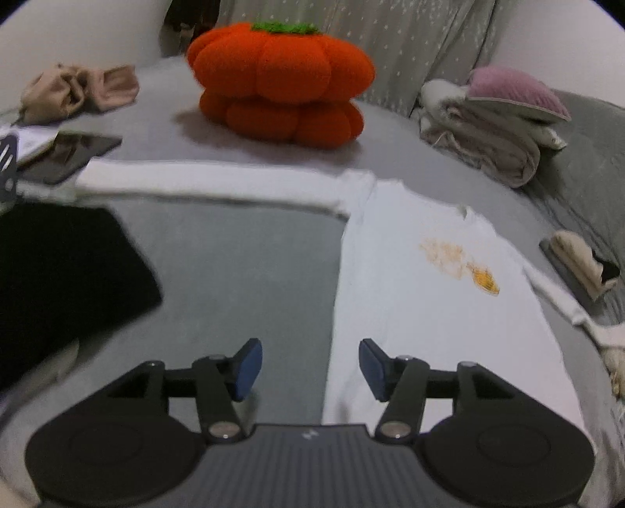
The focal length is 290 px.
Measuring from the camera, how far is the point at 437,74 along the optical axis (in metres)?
1.751

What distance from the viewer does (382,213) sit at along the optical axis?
372mm

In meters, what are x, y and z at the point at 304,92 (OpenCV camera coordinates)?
(-0.007, -0.276, 0.385)

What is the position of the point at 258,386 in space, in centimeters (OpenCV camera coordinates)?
(-3.1, 7.0, 17.1)

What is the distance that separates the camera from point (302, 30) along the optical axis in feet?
1.257

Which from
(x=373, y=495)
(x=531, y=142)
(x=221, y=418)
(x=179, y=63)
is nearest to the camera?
(x=373, y=495)

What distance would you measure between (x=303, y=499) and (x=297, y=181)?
1.177 feet

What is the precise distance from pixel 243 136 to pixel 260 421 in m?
0.457

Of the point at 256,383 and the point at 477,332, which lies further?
the point at 477,332

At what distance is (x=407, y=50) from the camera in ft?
5.367

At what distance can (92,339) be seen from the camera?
0.501ft

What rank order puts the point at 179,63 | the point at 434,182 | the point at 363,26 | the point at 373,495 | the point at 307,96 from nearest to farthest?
the point at 373,495, the point at 307,96, the point at 434,182, the point at 179,63, the point at 363,26

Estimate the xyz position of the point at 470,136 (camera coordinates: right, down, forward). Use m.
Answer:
(0.569, -0.483, 0.835)

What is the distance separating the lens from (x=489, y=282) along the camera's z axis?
0.331 metres

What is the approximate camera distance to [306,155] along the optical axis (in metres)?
0.464

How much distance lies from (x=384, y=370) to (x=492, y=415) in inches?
2.12

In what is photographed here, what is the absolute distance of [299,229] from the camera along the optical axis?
11.82 inches

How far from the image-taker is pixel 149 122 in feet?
1.425

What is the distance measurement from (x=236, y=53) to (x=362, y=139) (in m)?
0.386

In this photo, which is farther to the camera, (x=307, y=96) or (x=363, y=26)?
(x=363, y=26)

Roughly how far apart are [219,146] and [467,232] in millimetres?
418

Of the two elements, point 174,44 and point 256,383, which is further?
point 174,44

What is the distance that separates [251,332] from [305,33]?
1.634 feet
